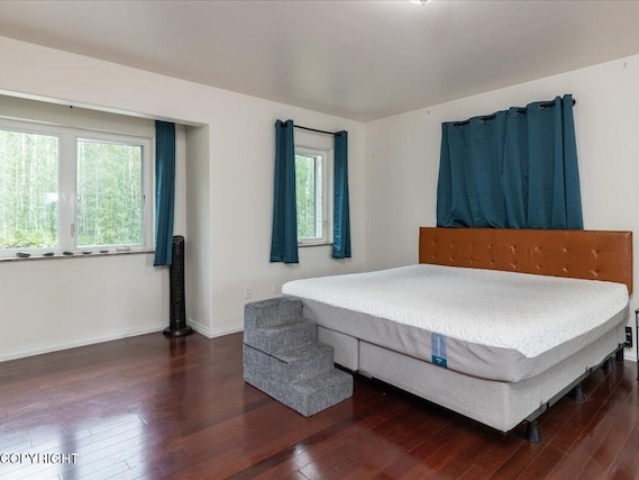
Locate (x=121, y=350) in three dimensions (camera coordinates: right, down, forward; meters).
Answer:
(-1.81, 1.00, 3.51)

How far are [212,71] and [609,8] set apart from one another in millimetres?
2929

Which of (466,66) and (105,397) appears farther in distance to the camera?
(466,66)

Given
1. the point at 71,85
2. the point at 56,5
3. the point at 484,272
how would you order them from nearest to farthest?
the point at 56,5, the point at 71,85, the point at 484,272

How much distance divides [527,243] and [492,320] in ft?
6.56

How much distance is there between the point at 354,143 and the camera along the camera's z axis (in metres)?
5.24

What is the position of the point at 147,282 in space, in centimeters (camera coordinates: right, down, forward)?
(-182, 45, 408)

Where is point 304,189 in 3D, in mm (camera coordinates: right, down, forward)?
(-187, -644, 4920)

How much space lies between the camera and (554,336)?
6.47 feet

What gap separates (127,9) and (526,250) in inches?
145

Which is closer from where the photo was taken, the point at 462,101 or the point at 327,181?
the point at 462,101

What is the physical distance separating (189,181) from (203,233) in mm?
672

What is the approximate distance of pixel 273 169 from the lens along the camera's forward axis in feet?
14.4

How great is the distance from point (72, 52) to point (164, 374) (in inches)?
103

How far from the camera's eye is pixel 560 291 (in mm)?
2689

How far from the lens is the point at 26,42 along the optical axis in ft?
9.31

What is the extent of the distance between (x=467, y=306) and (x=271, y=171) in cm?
277

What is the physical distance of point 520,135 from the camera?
370cm

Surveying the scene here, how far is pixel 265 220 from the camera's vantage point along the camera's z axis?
4348mm

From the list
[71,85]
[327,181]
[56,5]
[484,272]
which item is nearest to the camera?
[56,5]

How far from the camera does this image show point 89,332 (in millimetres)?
3699

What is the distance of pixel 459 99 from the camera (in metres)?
4.24

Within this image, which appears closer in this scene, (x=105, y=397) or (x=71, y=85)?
(x=105, y=397)
